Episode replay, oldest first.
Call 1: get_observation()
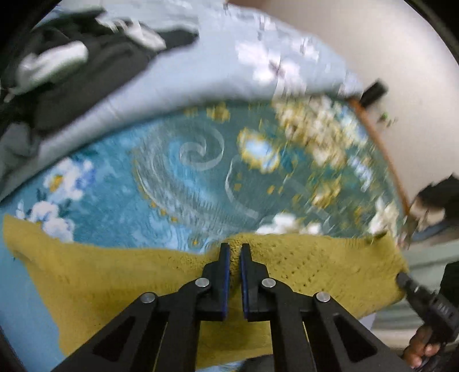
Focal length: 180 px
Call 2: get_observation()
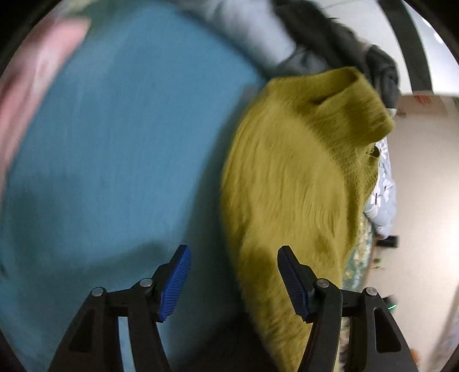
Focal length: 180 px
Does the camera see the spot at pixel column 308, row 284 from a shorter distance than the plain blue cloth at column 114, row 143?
yes
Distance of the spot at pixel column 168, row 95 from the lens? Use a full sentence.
From where the picture was taken, the spot at pixel column 168, row 95 is about 16.0 centimeters away.
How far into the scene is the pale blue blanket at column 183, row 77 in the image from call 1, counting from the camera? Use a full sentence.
The picture puts the pale blue blanket at column 183, row 77 in the image from call 1 at a depth of 29.4 centimeters.
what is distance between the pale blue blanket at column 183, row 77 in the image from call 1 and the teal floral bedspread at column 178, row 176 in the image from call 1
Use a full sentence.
Going straight from the pale blue blanket at column 183, row 77 in the image from call 1 to the teal floral bedspread at column 178, row 176 in the image from call 1 covers 20.5 centimeters.
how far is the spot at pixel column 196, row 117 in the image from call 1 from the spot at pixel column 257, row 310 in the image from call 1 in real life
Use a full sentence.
The segment joining the spot at pixel column 257, row 310 in the image from call 1 and the spot at pixel column 196, row 117 in the image from call 1 has a length of 32.0 centimeters.
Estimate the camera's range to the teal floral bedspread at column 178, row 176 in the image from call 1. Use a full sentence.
The camera sees the teal floral bedspread at column 178, row 176 in the image from call 1 at a depth of 26.5 centimeters.
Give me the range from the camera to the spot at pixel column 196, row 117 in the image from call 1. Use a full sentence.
Looking through the camera, the spot at pixel column 196, row 117 in the image from call 1 is about 31.2 centimeters away.
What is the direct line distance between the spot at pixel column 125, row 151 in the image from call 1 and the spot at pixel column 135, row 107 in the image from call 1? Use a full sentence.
As the crow flies, the spot at pixel column 125, row 151 in the image from call 1 to the spot at pixel column 135, row 107 in the image from call 1 is 7.4 centimeters.
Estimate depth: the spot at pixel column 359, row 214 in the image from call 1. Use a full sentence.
Along the camera's viewing axis, the spot at pixel column 359, row 214 in the image from call 1 is 39.5 centimeters out.
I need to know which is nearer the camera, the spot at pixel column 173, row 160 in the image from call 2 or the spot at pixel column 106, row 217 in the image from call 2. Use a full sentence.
Comparing how far the spot at pixel column 173, row 160 in the image from call 2 and the spot at pixel column 106, row 217 in the image from call 2 are from the camera, the nearer is the spot at pixel column 106, row 217 in the image from call 2.
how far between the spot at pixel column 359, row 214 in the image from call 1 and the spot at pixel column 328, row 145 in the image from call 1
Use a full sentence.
The spot at pixel column 328, row 145 in the image from call 1 lies at a distance from the spot at pixel column 359, row 214 in the image from call 1 of about 21.9 centimeters.
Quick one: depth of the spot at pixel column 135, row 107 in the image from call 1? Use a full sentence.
Along the camera's viewing axis, the spot at pixel column 135, row 107 in the image from call 1 is 24.0 centimeters out.
